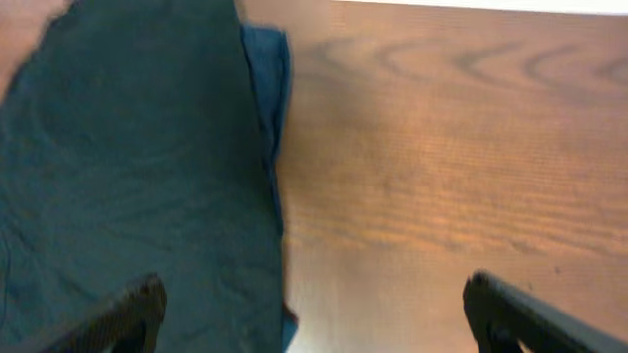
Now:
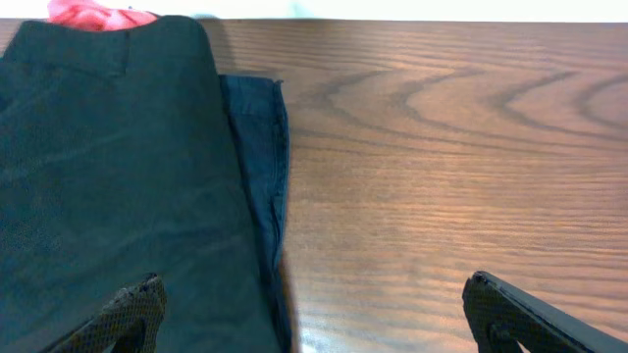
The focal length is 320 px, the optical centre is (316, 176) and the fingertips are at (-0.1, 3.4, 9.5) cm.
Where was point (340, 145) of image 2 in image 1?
[332, 86]
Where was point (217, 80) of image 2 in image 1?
[238, 28]
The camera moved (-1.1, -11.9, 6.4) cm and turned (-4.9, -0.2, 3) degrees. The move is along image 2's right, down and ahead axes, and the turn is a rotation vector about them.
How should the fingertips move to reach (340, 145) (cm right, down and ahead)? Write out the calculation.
In image 1: (332, 86)
Lens distortion: small
Without the rotation = (332, 86) rotated by (4.9, 0.2, -3) degrees = (328, 55)
Parallax in y = 55 - 145 = -90 px
Pixels from centre = 55 - 176 = -121 px
Depth = (focal length * move down - pixels from centre * move ahead) / parallax = (320 * (-11.9) - (-121) * 6.4) / (-90) = (-3808 - (-774.4)) / (-90) = -3033.6 / (-90) = 33.7 cm
Right of the camera = (x - centre x) * depth / focal length = (340 - 316) * 33.7 / 320 = 2.5 cm
Down from the camera = (y - centre y) * depth / focal length = (145 - 176) * 33.7 / 320 = -3.3 cm
From the fingertips = (right, down, depth) - fingertips = (2.5, -3.3, 33.7) - (-0.1, 3.4, 9.5) = (2.6, -6.7, 24.2) cm
Is that point where the fingertips would close? no
